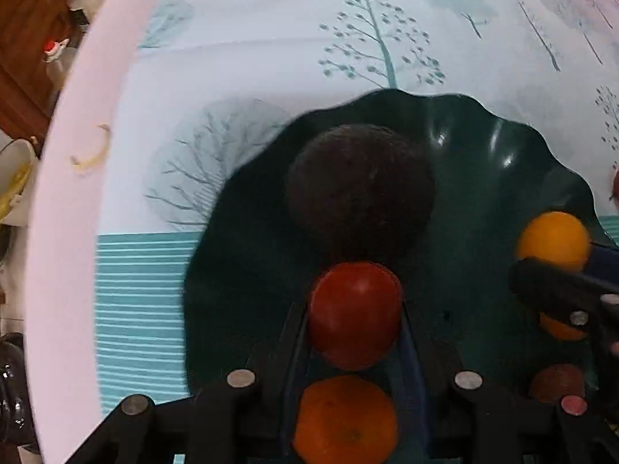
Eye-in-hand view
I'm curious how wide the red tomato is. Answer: Roughly 3 cm.
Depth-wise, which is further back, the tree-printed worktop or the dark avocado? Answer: It's the tree-printed worktop.
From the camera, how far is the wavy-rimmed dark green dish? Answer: About 18 cm from the camera.
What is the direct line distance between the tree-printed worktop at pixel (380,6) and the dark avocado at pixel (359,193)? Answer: Around 19 cm, point to point.
